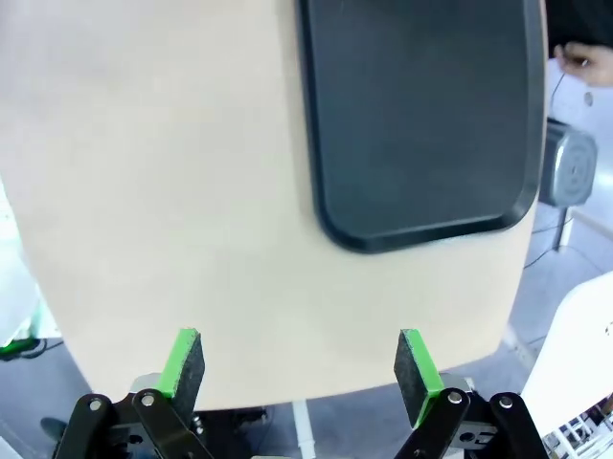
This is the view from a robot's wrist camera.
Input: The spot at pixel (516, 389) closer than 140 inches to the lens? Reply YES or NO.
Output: YES
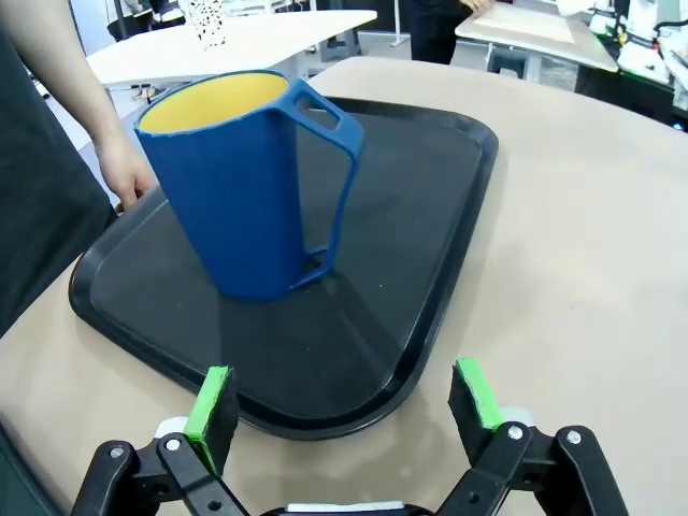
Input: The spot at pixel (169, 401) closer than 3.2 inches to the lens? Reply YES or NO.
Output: NO
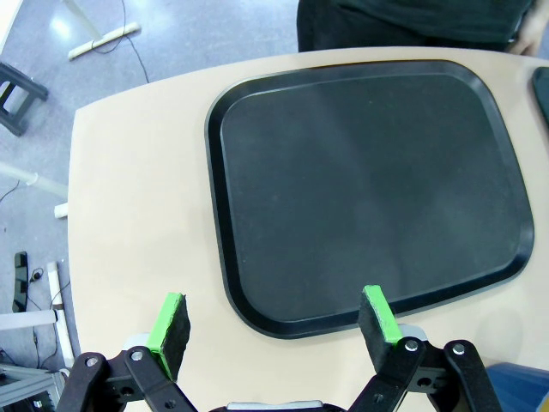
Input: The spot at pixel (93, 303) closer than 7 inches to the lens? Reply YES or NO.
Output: NO
